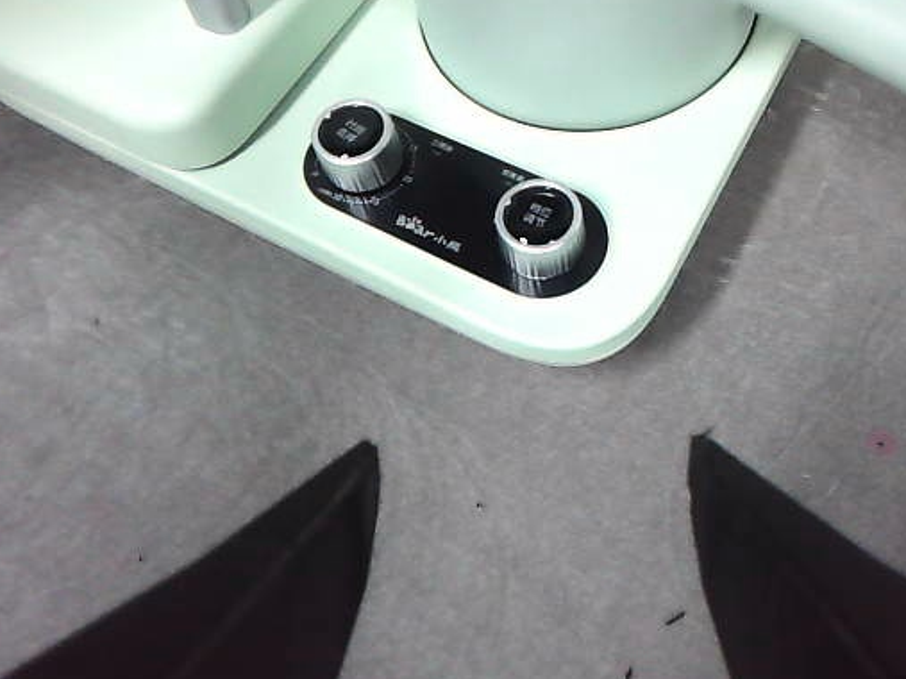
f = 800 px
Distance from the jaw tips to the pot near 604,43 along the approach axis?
About 197 millimetres

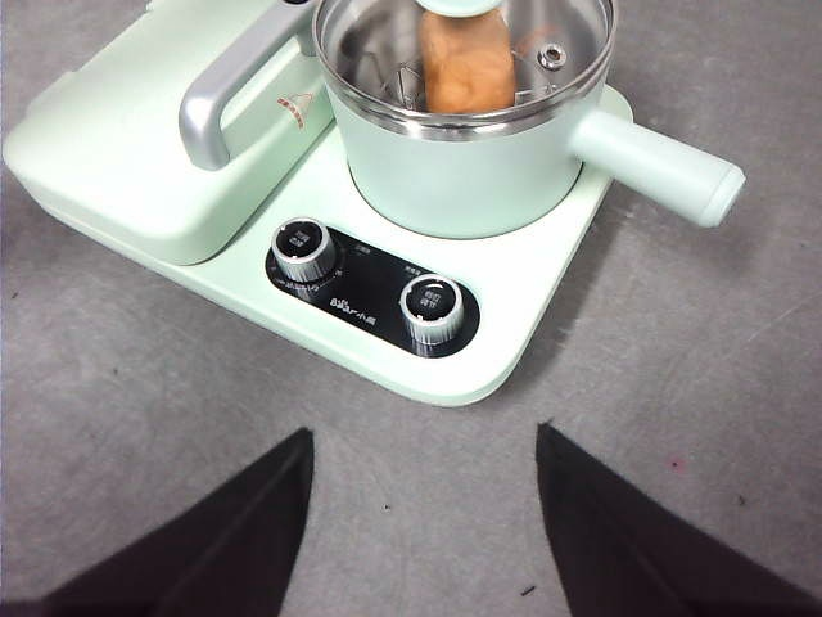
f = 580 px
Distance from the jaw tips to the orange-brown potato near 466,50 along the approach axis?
About 225 millimetres

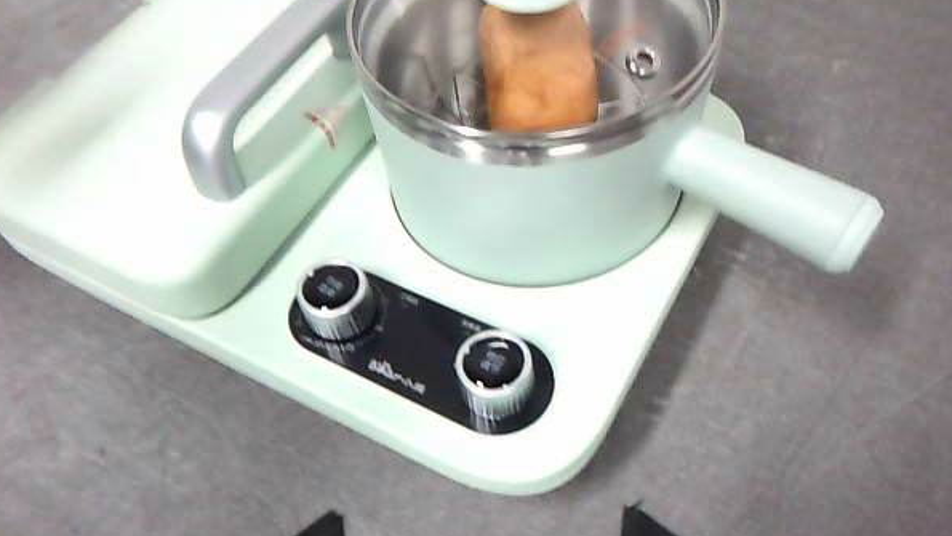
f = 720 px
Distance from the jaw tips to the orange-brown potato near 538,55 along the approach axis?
About 225 millimetres

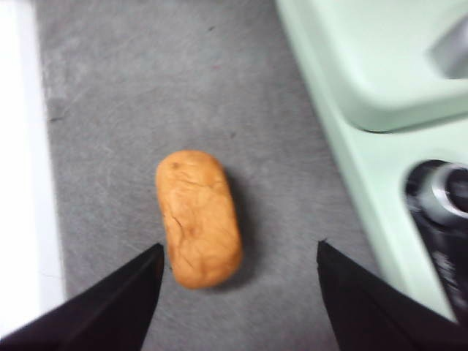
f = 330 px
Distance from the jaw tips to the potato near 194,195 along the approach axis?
About 83 millimetres

